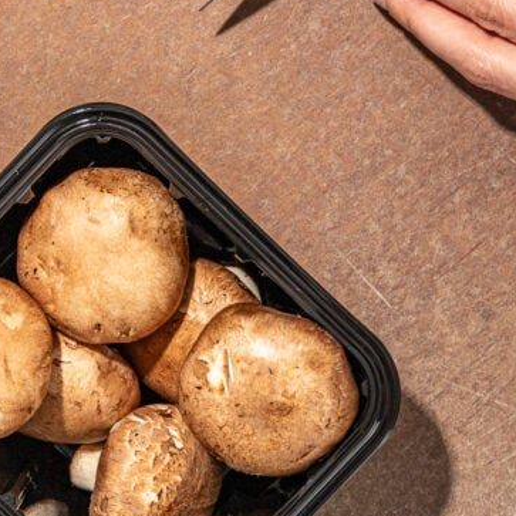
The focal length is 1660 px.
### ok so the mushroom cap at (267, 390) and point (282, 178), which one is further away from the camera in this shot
point (282, 178)

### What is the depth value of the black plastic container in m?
0.574

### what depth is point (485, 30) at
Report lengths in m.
0.580

